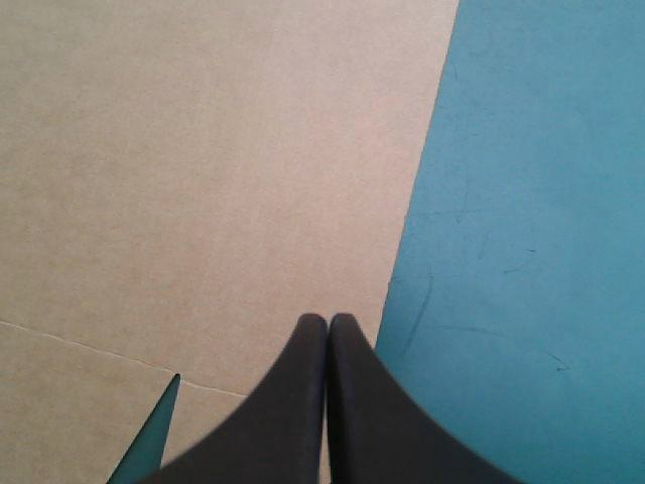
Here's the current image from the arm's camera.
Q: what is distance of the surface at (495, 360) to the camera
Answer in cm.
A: 26.9 cm
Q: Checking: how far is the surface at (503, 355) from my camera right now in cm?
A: 26.9 cm
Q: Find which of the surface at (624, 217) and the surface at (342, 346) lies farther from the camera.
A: the surface at (624, 217)
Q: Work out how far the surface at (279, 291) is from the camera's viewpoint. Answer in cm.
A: 27.6 cm
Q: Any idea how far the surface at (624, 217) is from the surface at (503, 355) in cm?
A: 10.1 cm
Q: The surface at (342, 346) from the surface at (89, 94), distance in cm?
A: 25.7 cm
